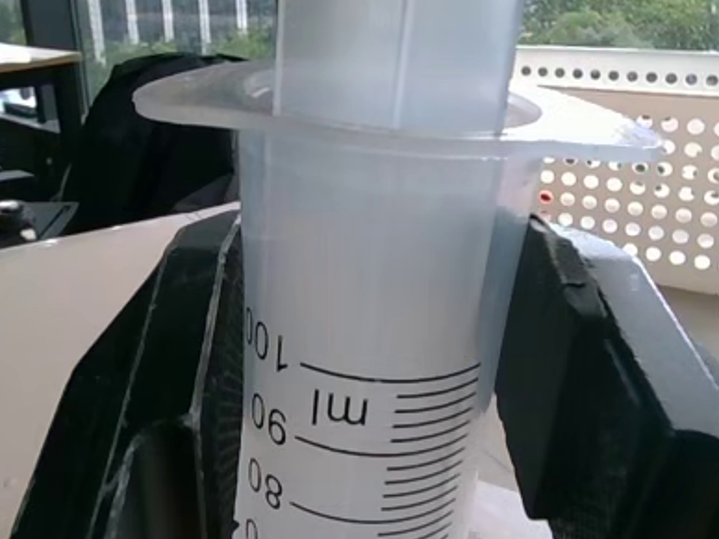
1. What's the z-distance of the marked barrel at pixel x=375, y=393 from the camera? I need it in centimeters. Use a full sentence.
The camera is separated from the marked barrel at pixel x=375, y=393 by 8.4 cm.
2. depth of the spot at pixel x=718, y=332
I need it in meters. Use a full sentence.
Measured from the camera, the spot at pixel x=718, y=332 is 0.377 m away.
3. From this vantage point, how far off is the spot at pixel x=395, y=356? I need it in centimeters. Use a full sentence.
The distance from the camera to the spot at pixel x=395, y=356 is 8.2 cm.
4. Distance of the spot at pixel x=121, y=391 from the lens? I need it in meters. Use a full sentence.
The range from the camera to the spot at pixel x=121, y=391 is 0.062 m.
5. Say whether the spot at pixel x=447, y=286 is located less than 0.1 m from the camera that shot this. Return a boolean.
true
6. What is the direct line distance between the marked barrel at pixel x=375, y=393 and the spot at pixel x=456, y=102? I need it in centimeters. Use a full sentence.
The marked barrel at pixel x=375, y=393 and the spot at pixel x=456, y=102 sit about 3.3 cm from each other.
